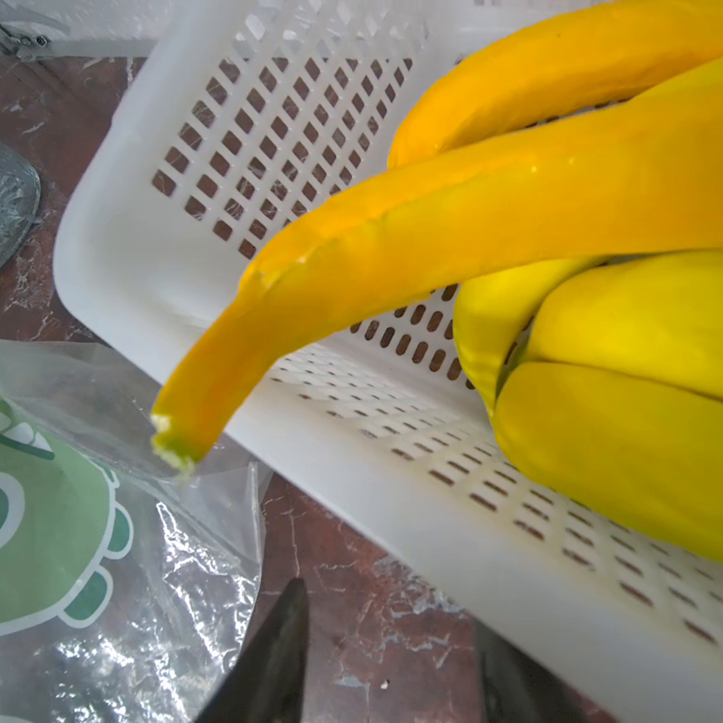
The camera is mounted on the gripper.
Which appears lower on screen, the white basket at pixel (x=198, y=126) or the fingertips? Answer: the fingertips
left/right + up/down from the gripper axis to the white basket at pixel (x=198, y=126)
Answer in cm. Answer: left 7.9 cm / up 9.5 cm
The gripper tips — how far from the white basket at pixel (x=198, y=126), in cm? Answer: 17.7 cm
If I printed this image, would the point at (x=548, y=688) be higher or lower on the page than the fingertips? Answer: lower
